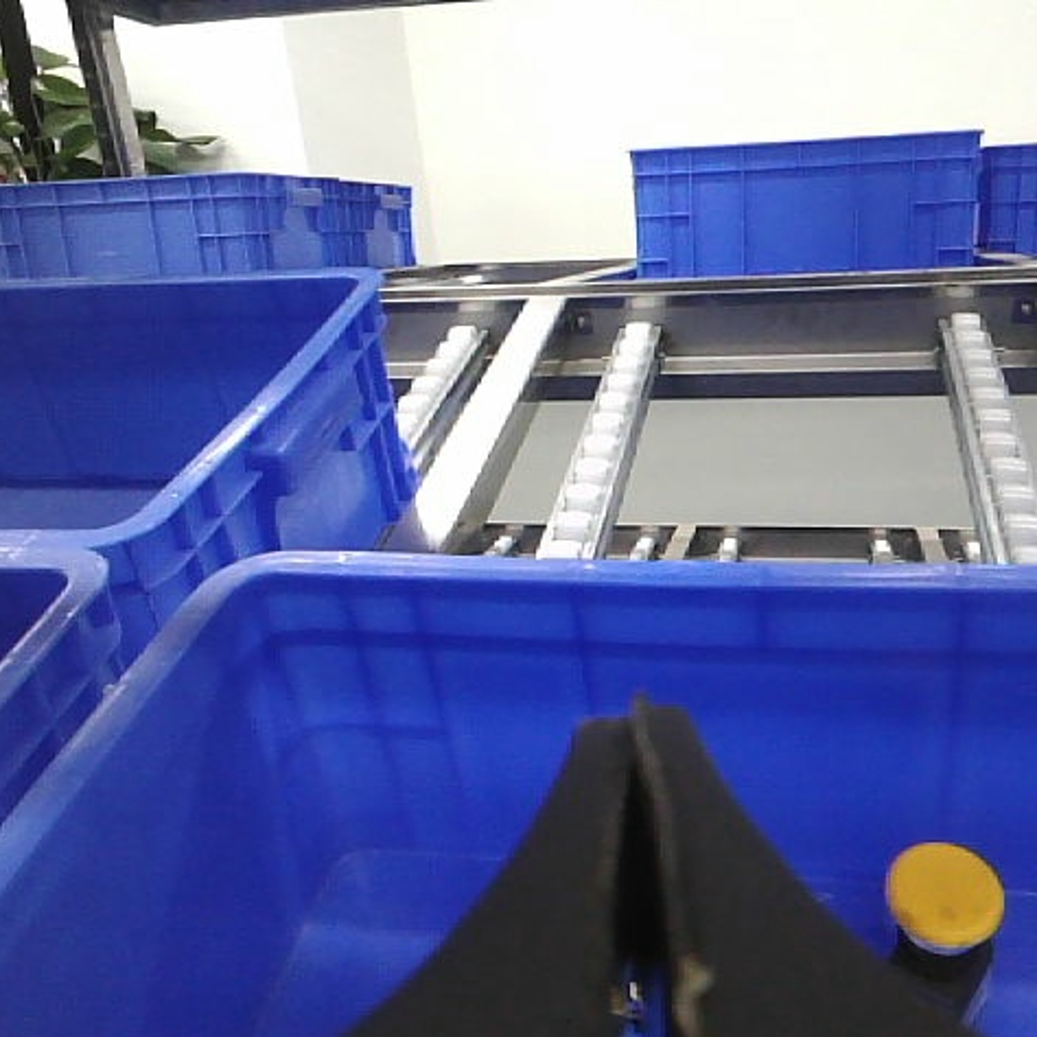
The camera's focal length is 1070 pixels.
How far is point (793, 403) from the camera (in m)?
1.11
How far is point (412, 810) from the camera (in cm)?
48.2
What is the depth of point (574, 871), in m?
0.08
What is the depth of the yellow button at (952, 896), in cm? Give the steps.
True span: about 3.8 cm
Edge pixels: (887, 896), (1003, 896)
Span in pixels = 1003 - 887 = 116 px
Distance = focal length * true span / span in pixels = 1070 * 3.8 / 116 = 35.1 cm
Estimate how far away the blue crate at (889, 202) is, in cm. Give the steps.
True span: about 42.8 cm
Edge pixels: (638, 216), (976, 198)
Span in pixels = sqrt((976 - 638)^2 + (216 - 198)^2) = 338 px
Distance = focal length * true span / span in pixels = 1070 * 42.8 / 338 = 135.5 cm
